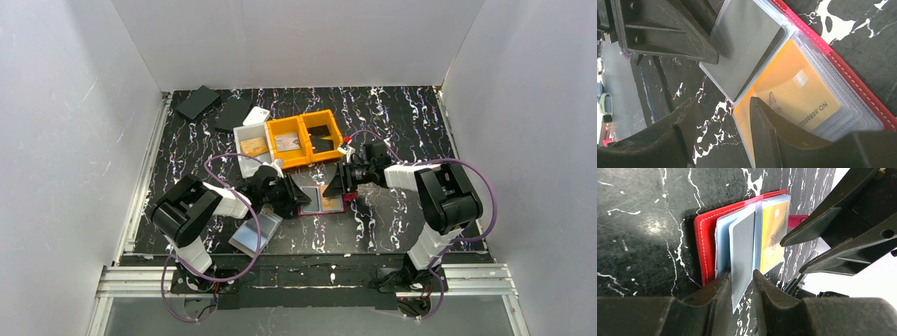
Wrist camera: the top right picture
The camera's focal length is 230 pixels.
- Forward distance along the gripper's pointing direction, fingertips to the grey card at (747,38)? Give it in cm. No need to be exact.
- About 5 cm.
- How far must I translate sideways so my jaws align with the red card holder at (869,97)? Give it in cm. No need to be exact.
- My estimate is 8 cm right.
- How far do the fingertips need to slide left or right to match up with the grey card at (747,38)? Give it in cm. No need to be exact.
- Roughly 2 cm right.
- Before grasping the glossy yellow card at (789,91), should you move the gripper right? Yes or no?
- Yes
